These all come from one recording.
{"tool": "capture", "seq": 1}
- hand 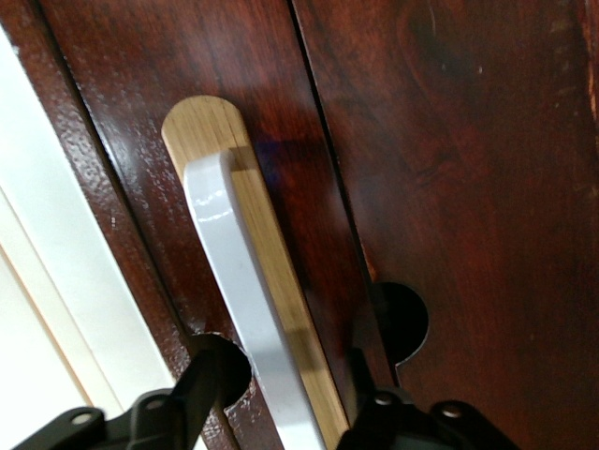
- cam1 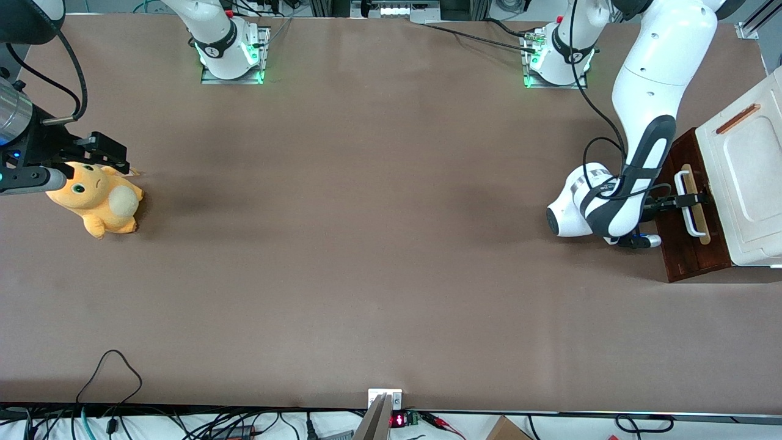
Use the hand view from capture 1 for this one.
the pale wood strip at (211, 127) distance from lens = 13.0 cm.
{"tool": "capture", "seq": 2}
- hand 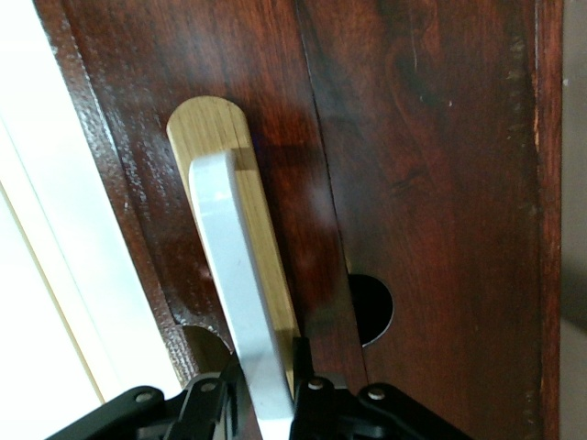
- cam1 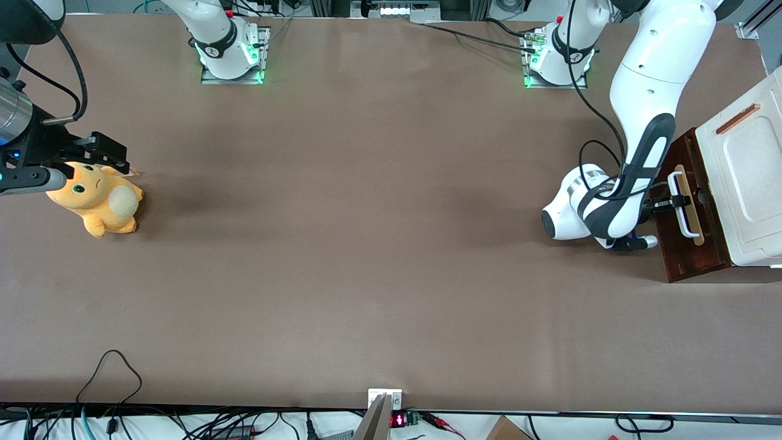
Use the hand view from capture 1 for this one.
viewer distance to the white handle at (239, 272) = 11.4 cm.
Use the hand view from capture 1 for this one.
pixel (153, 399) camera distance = 11.1 cm.
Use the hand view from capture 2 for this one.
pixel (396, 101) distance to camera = 15.2 cm.
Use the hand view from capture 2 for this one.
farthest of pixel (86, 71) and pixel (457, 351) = Pixel (457, 351).
